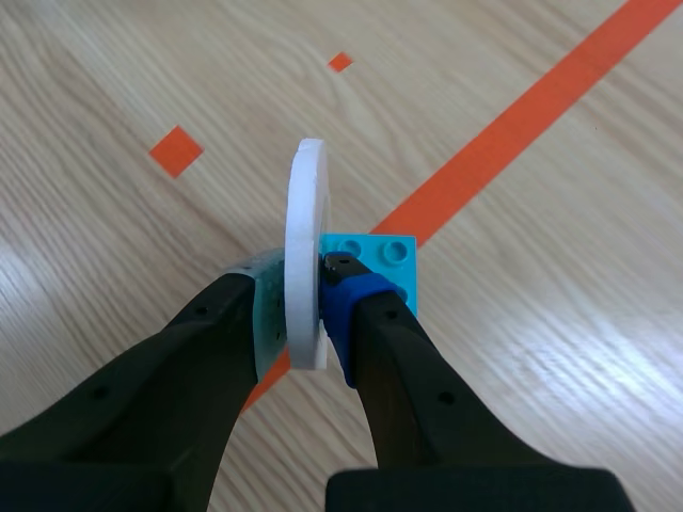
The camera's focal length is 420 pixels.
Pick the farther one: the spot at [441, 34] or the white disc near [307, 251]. The spot at [441, 34], I'd say.
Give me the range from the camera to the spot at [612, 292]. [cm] Close to 17.5 centimeters.
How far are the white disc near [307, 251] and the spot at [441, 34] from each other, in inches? ~6.5 inches
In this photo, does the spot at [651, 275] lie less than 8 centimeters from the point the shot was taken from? no
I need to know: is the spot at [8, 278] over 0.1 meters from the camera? yes
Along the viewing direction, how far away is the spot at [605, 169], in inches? The depth is 7.5 inches.
